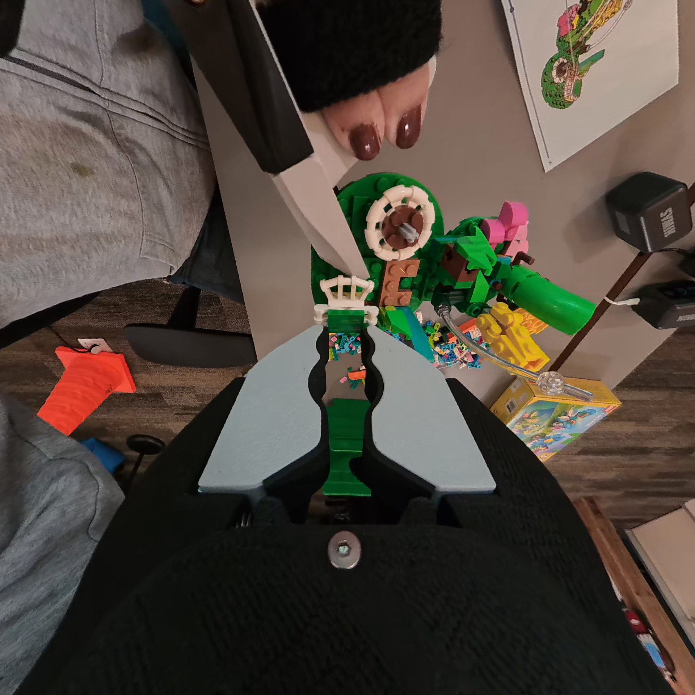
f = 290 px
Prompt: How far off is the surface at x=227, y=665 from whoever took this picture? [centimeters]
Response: 3.8 cm

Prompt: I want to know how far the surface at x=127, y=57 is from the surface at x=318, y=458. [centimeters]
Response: 37.6 cm

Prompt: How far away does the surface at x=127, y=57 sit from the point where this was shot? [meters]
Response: 0.250 m

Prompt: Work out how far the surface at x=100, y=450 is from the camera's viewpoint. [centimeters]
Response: 195.2 cm

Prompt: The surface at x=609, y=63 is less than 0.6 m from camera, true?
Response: Yes

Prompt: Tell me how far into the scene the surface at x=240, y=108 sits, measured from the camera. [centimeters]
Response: 7.4 cm

